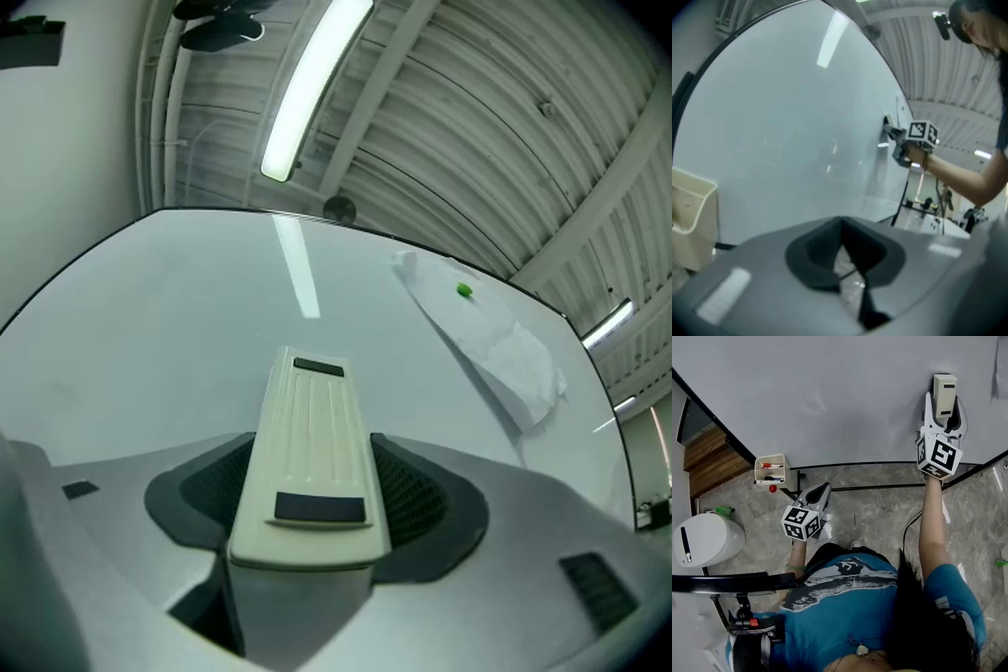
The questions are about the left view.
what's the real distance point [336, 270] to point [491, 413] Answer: approximately 9.5 inches
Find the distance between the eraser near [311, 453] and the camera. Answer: approximately 2.9 inches
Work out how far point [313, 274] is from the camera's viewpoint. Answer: approximately 9.7 inches
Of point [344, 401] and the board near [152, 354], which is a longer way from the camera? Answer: the board near [152, 354]
